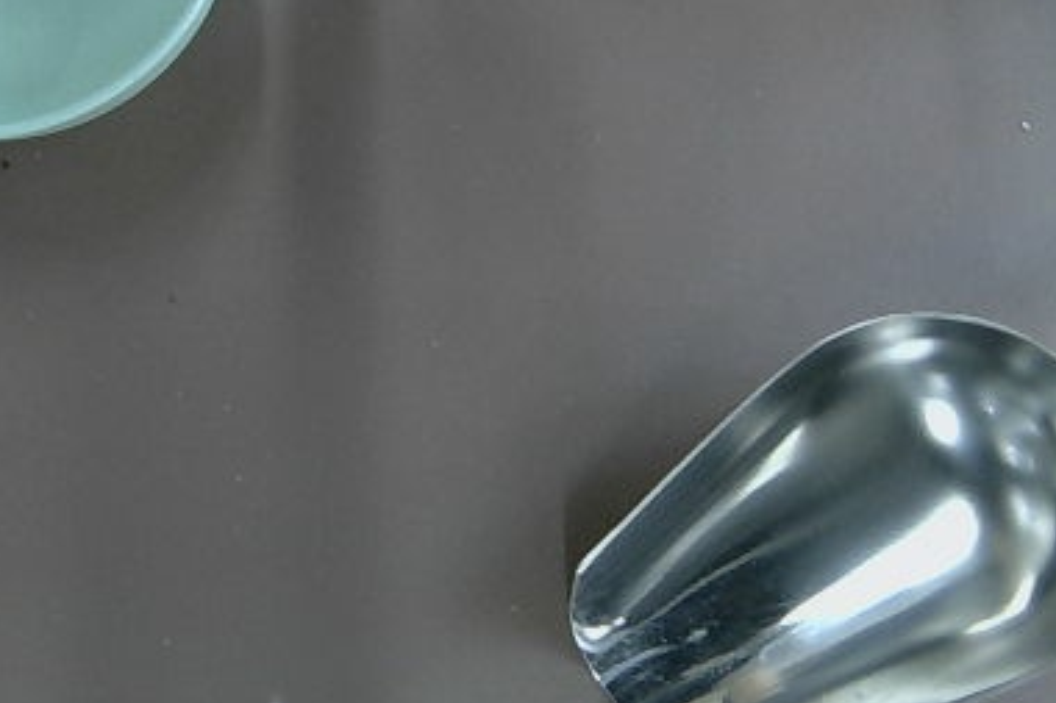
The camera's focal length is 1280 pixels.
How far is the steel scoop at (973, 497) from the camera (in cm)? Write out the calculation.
True size ≈ 9.3 cm
Edge pixels: (897, 317), (1044, 665)
Size in the image = √((1044 - 897)² + (665 - 317)²) = 378 px
Depth = focal length · true size / size in the image = 1280 · 9.3 / 378 = 31.5 cm
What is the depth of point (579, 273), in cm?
37.3
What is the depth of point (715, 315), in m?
0.370
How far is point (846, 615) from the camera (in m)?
0.340
